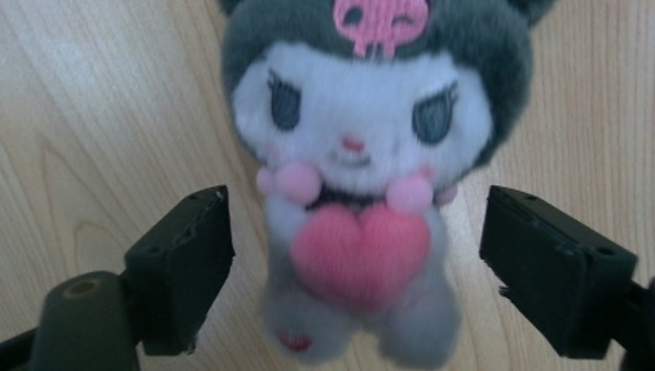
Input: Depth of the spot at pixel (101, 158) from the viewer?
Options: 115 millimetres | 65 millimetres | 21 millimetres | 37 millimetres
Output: 115 millimetres
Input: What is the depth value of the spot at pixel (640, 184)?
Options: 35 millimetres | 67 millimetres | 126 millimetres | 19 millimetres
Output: 126 millimetres
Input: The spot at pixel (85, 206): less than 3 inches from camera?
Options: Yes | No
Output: No
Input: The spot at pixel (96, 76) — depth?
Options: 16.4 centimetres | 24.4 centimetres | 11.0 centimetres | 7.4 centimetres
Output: 11.0 centimetres
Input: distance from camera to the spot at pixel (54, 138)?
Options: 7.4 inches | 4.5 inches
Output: 4.5 inches
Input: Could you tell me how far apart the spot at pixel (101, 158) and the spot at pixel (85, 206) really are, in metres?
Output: 0.019 metres.
